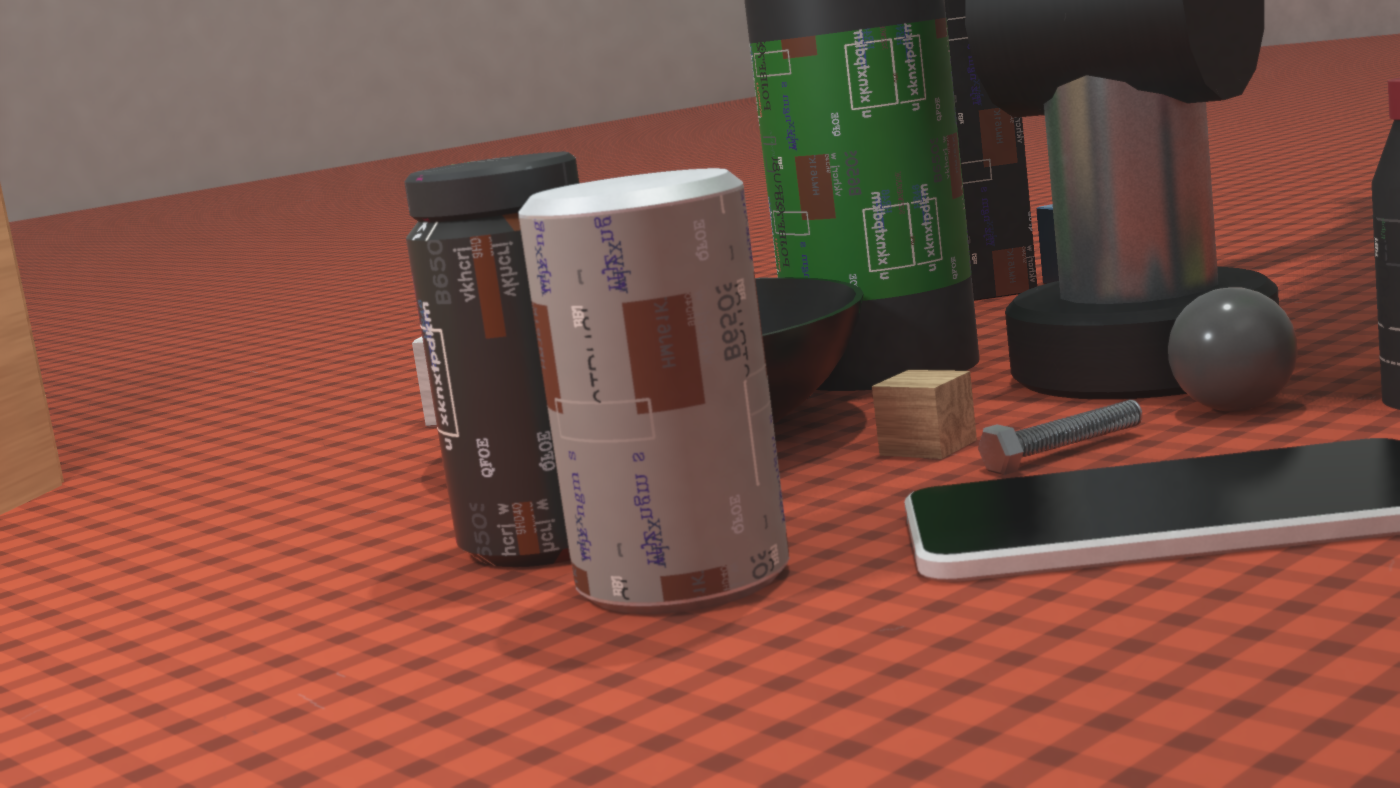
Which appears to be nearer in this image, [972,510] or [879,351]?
[972,510]

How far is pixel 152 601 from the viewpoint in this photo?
576 mm

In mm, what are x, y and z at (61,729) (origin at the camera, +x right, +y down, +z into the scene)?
(-174, 91, 466)

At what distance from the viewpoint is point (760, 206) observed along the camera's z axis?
1593 millimetres

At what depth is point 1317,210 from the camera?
1109mm

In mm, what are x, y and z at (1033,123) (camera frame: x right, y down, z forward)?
(421, -341, 2160)

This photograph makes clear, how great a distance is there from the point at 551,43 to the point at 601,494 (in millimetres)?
3391

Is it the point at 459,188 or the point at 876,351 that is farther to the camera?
the point at 876,351

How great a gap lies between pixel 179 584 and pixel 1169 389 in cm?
37.8

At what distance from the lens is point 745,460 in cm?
49.2

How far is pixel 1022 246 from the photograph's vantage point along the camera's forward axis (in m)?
0.939

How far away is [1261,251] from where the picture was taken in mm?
980

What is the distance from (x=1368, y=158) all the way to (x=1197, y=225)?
748mm

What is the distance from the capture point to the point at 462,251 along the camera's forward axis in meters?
0.533

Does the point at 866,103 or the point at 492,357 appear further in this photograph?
the point at 866,103

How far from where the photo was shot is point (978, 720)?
0.394 meters

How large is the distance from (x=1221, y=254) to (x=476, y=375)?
1.923ft
